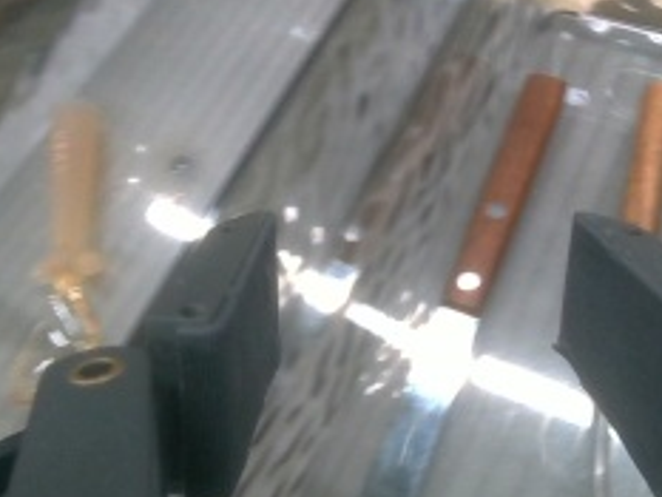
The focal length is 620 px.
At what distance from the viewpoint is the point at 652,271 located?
7.7 cm

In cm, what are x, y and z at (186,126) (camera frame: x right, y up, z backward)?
(-6.2, 5.3, -26.8)

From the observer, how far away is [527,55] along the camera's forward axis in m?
0.241

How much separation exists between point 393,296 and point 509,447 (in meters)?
0.058

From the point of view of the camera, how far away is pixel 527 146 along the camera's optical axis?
0.707 feet

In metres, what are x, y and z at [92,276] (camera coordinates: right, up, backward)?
(-0.091, -0.011, -0.242)

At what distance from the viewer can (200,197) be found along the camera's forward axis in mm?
251

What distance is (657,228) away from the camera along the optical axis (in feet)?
0.639

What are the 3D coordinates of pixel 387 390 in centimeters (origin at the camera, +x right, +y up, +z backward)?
(1.9, -4.6, -20.3)

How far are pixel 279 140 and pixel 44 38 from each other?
16.0 centimetres

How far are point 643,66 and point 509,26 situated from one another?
0.064 m

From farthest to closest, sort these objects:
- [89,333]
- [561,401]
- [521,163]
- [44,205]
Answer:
[44,205] > [89,333] > [521,163] > [561,401]

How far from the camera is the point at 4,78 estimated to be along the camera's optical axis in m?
0.261

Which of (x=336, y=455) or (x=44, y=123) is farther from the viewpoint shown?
(x=44, y=123)

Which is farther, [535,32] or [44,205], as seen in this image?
[44,205]

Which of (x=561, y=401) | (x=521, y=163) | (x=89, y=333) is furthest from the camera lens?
(x=89, y=333)

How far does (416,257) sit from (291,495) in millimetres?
83

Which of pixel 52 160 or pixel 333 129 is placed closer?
pixel 333 129

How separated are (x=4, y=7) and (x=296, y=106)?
0.505 feet

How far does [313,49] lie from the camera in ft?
0.560

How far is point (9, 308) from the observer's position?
0.250 m

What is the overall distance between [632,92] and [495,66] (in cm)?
6.0

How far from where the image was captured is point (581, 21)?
244 mm
